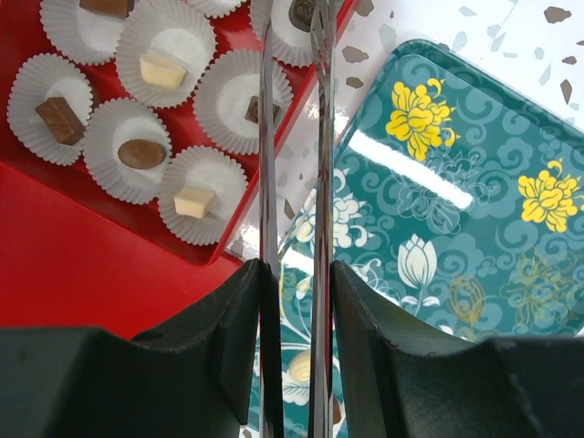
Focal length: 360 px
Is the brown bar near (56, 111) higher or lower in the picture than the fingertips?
higher

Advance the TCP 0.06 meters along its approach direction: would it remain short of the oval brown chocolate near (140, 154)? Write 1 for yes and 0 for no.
1

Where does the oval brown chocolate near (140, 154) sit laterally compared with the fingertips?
left: 0.126 meters

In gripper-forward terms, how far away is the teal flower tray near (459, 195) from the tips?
~0.129 meters

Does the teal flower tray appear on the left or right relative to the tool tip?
right

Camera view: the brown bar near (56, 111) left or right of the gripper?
left

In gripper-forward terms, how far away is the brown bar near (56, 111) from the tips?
~0.171 meters

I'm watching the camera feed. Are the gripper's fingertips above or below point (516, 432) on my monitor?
above

